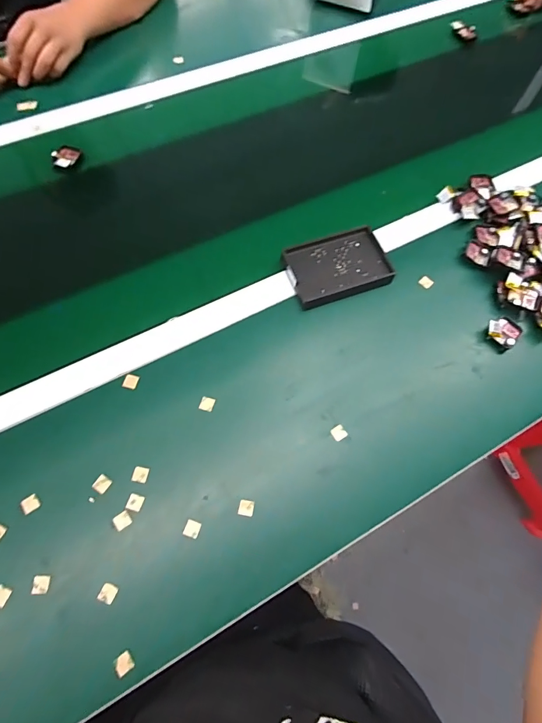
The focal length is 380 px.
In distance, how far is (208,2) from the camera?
829 mm

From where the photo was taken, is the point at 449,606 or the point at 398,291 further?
the point at 449,606

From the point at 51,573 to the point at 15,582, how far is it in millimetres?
34

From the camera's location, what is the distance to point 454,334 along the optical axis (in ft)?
1.718

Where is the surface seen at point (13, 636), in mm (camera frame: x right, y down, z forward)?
(-251, 268, 375)

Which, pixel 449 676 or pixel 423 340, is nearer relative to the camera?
pixel 423 340

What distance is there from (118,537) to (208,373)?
0.669ft

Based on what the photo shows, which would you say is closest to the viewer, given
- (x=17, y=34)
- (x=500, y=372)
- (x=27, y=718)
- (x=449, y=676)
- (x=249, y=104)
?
(x=27, y=718)

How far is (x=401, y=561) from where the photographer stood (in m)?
1.139

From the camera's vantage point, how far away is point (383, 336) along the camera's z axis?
515mm

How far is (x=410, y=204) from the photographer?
23.84 inches

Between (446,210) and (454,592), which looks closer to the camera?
(446,210)

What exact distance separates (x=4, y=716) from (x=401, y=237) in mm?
707

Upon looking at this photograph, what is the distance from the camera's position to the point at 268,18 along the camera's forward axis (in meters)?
0.875

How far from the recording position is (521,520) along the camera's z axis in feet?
3.476

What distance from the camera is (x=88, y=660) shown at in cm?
37.0

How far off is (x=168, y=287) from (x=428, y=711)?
2.054 ft

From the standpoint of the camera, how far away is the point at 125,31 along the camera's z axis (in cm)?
75.2

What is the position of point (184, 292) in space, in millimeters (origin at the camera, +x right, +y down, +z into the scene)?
(-126, -100, 560)

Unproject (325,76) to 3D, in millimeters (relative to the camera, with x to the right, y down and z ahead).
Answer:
(126, -659, 890)

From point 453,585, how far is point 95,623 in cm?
106.9

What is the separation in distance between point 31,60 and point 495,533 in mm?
1487

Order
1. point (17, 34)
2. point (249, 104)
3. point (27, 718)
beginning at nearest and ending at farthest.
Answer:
point (27, 718)
point (17, 34)
point (249, 104)
